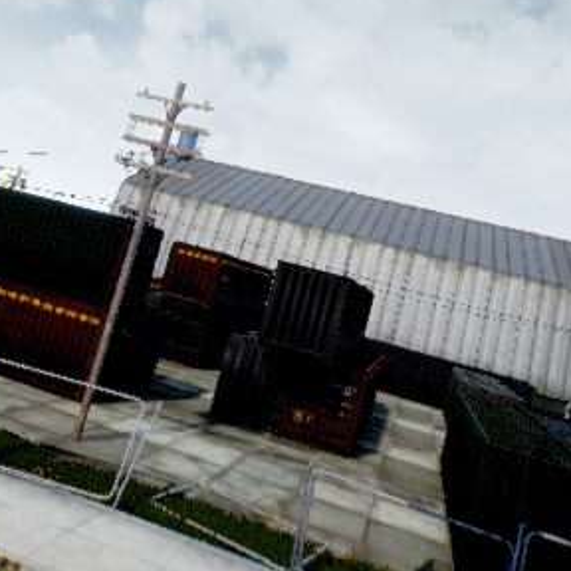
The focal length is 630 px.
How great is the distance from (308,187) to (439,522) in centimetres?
5563

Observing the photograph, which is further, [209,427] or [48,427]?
[209,427]

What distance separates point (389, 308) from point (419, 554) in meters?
42.6

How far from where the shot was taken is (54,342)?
2124 cm

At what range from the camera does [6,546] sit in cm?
1112

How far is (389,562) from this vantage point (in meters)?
14.9

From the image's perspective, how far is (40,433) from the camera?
56.0 feet

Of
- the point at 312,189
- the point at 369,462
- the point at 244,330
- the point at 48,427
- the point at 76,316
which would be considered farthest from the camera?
the point at 312,189

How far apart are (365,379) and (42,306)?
11.3 meters

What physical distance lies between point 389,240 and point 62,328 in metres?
42.9

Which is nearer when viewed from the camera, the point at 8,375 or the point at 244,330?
the point at 8,375

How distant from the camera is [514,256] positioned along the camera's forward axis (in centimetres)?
6074

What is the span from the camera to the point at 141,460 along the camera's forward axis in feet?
55.9

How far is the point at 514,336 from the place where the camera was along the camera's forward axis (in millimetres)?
55630

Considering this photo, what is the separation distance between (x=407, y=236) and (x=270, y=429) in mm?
41209

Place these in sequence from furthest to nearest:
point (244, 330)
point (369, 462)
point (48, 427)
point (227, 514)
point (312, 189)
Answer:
point (312, 189)
point (244, 330)
point (369, 462)
point (48, 427)
point (227, 514)

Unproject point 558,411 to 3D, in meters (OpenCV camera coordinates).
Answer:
(22.42, 9.98, 53.79)

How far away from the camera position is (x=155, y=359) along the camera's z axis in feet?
84.3

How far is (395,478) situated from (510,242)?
47289 mm

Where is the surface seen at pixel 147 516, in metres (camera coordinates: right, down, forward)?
(-2.82, 4.64, 13.96)

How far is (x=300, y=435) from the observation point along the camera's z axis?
23376 mm

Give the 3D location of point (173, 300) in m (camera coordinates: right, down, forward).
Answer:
(-5.80, 0.60, 33.60)

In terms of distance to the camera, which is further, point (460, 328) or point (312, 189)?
point (312, 189)
